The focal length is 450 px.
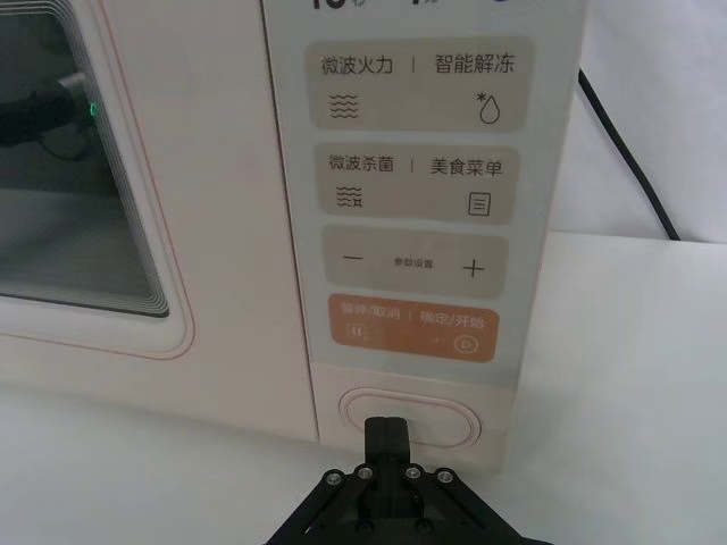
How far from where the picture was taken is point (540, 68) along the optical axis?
110 mm

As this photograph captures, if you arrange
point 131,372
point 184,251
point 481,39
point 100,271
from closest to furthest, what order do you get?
1. point 481,39
2. point 184,251
3. point 100,271
4. point 131,372

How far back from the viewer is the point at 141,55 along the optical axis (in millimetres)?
132

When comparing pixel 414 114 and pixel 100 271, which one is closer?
pixel 414 114

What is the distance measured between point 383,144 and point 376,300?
2.13 inches

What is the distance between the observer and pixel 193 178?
0.15m

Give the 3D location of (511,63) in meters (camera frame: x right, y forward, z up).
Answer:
(0.036, 0.111, 0.054)

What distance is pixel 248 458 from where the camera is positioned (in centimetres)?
21.5

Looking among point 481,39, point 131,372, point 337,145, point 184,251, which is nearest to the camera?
point 481,39

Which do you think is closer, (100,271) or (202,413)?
(100,271)

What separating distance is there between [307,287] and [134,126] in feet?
0.26

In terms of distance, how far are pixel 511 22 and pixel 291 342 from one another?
130 mm

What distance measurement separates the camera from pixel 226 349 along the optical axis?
0.620 ft

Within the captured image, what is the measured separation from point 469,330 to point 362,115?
0.08 meters

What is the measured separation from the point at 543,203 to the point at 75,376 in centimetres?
23.4

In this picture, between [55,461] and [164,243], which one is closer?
[164,243]

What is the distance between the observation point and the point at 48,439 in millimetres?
229

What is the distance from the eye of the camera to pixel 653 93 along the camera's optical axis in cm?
33.7

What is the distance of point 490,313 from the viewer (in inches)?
5.89

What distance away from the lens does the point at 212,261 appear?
16.6cm

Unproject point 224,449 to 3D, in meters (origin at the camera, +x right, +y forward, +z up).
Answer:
(-0.071, 0.220, -0.084)

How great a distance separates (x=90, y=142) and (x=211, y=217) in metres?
0.05

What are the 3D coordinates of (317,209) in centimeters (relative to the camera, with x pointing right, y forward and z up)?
(-1.6, 14.4, 2.3)
